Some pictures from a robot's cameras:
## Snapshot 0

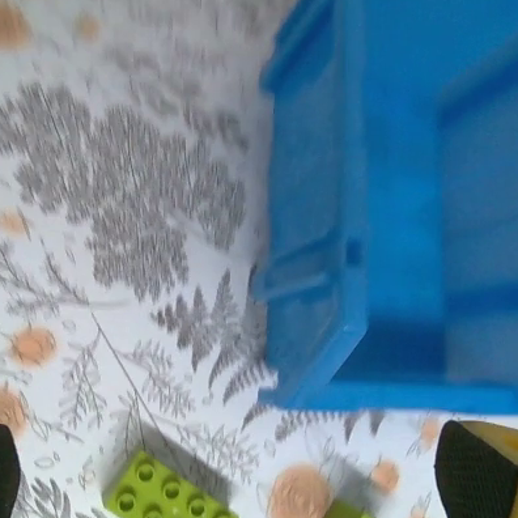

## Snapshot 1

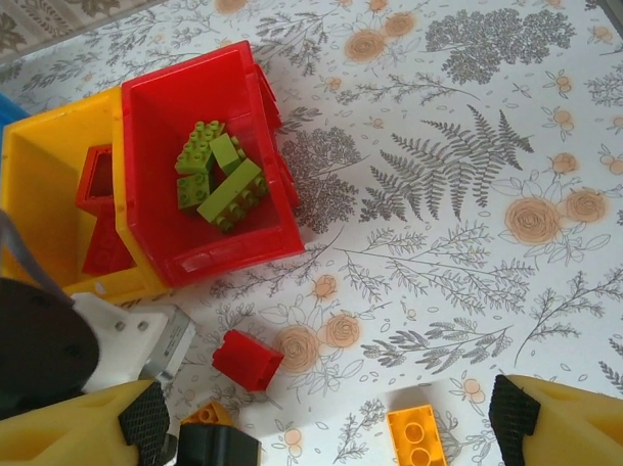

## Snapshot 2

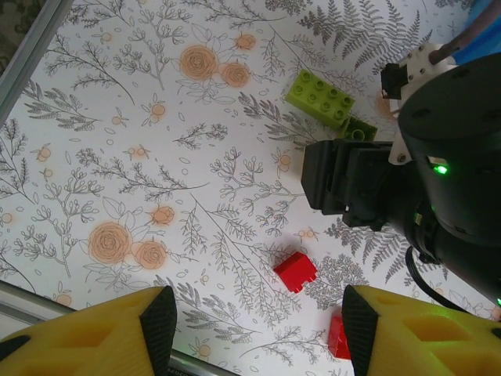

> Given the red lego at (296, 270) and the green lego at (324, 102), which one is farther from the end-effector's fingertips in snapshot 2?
The green lego.
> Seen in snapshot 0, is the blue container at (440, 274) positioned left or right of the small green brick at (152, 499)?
Right.
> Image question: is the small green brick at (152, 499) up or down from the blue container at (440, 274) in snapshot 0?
Down.
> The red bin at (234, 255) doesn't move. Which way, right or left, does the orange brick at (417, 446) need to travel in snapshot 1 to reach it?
Left.
